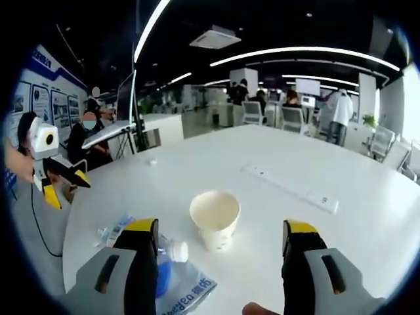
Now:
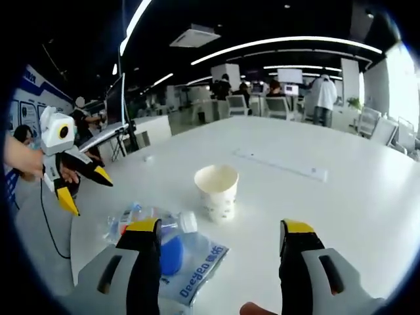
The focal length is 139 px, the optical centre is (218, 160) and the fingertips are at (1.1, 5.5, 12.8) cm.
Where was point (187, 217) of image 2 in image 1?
[178, 246]
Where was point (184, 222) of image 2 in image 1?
[173, 251]
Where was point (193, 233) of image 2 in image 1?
[183, 263]
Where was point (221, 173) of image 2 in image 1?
[221, 205]
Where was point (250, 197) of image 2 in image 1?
[252, 226]
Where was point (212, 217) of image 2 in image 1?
[207, 246]
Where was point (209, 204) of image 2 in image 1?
[203, 236]
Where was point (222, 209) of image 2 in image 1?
[217, 242]
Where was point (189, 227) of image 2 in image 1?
[179, 257]
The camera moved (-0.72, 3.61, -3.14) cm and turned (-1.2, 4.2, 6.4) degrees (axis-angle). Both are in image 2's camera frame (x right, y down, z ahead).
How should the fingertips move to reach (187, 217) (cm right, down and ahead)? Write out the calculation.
In image 1: (178, 246)
Lens distortion: too large to triangulate
Estimated depth ≈ 17.4 cm
Right of the camera ≈ -4.1 cm
Down from the camera ≈ 7.7 cm
From the fingertips = (right, down, depth) - fingertips = (-4.1, 7.7, 17.4) - (1.1, 5.5, 12.8) = (-5.2, 2.2, 4.6) cm
Would the fingertips close on that exact spot? no
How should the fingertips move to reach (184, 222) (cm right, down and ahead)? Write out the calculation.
In image 1: (173, 251)
Lens distortion: too large to triangulate
Estimated depth ≈ 16.9 cm
Right of the camera ≈ -4.6 cm
Down from the camera ≈ 8.4 cm
From the fingertips = (right, down, depth) - fingertips = (-4.6, 8.4, 16.9) - (1.1, 5.5, 12.8) = (-5.7, 2.9, 4.1) cm
Would the fingertips close on that exact spot? no
